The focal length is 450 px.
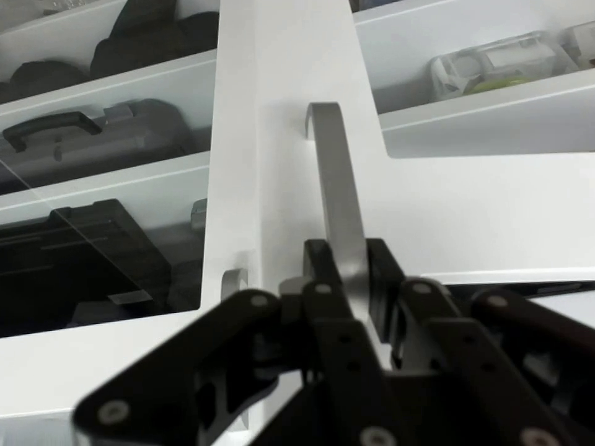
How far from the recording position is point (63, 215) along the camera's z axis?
0.538 meters

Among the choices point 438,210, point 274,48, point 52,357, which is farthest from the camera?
point 52,357

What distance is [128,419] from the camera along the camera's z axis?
79 mm

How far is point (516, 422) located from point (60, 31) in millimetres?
980

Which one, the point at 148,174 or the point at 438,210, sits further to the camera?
the point at 148,174

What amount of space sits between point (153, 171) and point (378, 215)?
384mm

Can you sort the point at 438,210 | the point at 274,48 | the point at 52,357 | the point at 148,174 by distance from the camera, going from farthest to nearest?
the point at 148,174, the point at 52,357, the point at 274,48, the point at 438,210

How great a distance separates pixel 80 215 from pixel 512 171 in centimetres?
48.1

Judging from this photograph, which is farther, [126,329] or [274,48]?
[126,329]

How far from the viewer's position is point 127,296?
62.2cm

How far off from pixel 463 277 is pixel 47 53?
93.7cm

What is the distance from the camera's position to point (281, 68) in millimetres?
259

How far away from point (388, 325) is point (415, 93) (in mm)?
637

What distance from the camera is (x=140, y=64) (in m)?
0.721

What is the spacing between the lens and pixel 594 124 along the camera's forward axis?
1.667ft

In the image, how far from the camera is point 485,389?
84 millimetres

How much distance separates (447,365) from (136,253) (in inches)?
21.55

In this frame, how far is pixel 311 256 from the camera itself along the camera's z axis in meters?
0.155

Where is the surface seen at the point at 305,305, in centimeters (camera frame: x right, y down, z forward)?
(0.2, 2.2, 12.1)

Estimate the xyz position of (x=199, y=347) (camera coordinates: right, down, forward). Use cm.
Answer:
(-2.2, 2.8, 9.9)

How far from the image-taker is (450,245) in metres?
0.197

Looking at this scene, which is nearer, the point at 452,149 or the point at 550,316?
the point at 550,316

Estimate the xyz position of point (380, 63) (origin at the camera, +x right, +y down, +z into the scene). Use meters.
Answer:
(0.120, -0.231, 0.670)
